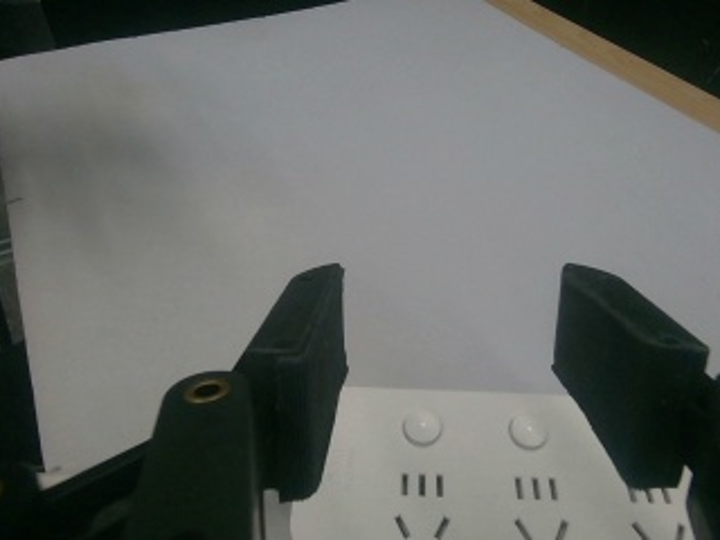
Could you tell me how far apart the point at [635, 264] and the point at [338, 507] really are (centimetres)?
23.8
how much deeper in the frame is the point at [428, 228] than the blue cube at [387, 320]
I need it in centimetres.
Not found.
